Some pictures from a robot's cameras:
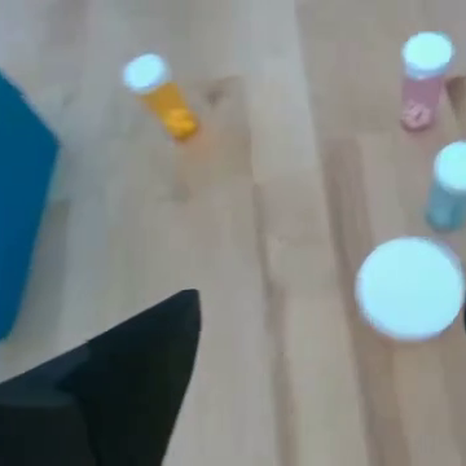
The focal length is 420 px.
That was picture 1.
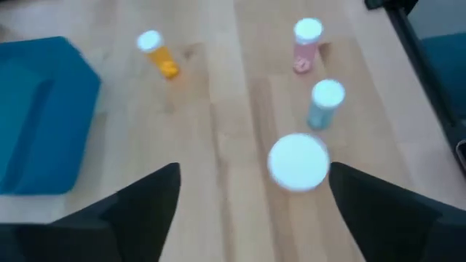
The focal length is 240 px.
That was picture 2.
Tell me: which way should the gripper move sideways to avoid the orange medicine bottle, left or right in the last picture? right
